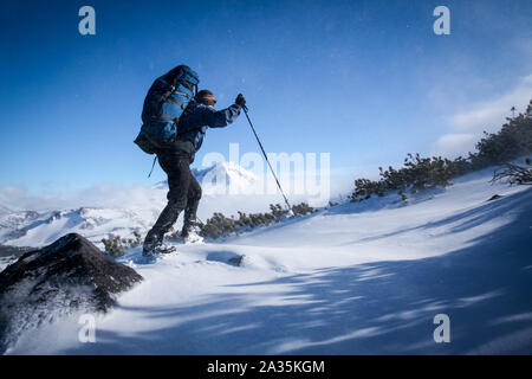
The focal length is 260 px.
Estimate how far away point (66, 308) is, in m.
1.535
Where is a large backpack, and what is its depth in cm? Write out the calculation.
Location: (166, 108)
Endpoints: (144, 152), (186, 66)
Size in the image = √((186 − 144)² + (152 − 66)²) = 96 px
Real size ≈ 84.7 cm
Depth = focal length × real size / size in the image = 260 × 84.7 / 96 = 229.4 cm
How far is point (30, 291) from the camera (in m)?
1.567
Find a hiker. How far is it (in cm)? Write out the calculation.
Location: (182, 162)
Endpoints: (156, 252), (212, 92)
Size in the image = √((212 − 156)² + (252 − 92)²) = 170 px
Real size ≈ 158.5 cm
Depth = focal length × real size / size in the image = 260 × 158.5 / 170 = 242.4 cm
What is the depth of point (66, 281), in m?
1.608
